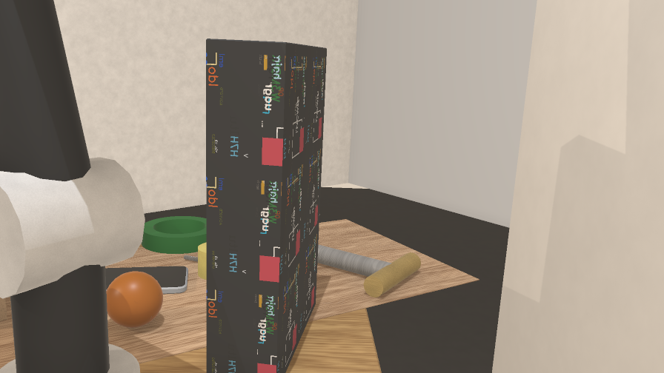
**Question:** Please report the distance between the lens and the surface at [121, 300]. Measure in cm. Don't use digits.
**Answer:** fifty-six centimetres

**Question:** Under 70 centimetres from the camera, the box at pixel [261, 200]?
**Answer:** yes

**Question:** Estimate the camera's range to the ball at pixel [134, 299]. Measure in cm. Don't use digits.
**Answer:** fifty-six centimetres

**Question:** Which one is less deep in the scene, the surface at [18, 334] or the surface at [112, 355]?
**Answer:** the surface at [18, 334]

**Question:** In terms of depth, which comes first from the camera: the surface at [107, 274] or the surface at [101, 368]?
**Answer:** the surface at [101, 368]

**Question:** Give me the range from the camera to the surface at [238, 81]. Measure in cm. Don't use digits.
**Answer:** forty-three centimetres

